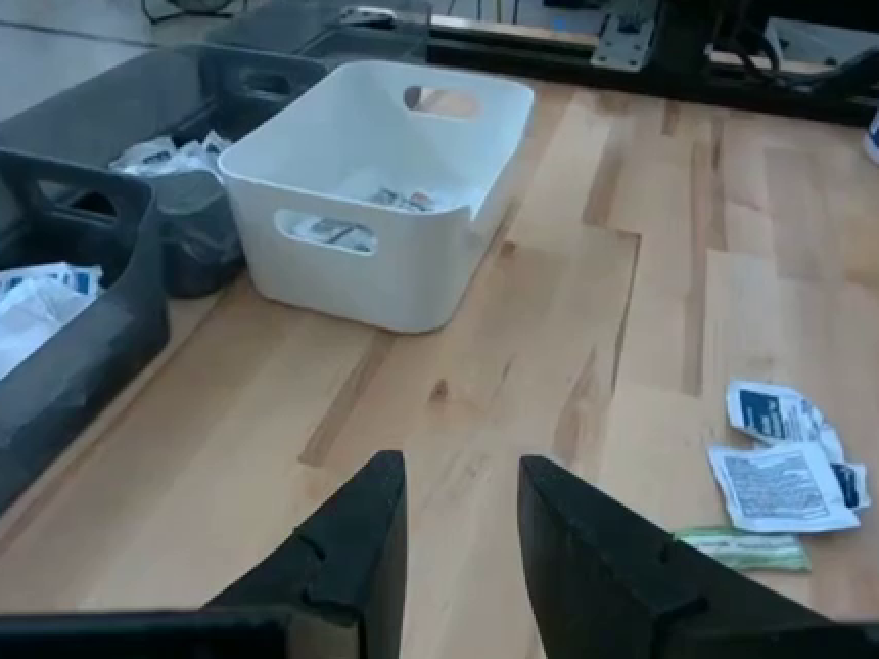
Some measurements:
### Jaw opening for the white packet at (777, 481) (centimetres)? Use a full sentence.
The physical width of the white packet at (777, 481) comes out to 5 cm.

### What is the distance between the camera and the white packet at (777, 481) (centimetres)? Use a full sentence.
Judging by eye, the white packet at (777, 481) is 30 cm from the camera.

